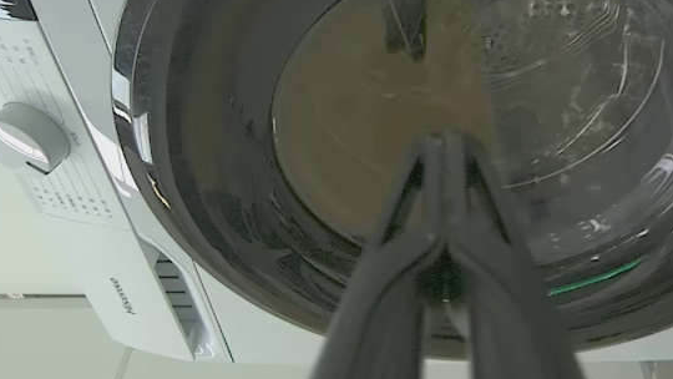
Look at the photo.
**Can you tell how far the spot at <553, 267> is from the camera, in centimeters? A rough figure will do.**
54

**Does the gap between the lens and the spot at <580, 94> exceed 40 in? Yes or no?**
No.

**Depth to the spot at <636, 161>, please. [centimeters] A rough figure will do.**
47

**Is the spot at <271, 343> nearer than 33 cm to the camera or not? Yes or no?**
No.

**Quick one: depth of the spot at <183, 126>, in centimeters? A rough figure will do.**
41

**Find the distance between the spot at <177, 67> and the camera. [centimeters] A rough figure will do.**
38

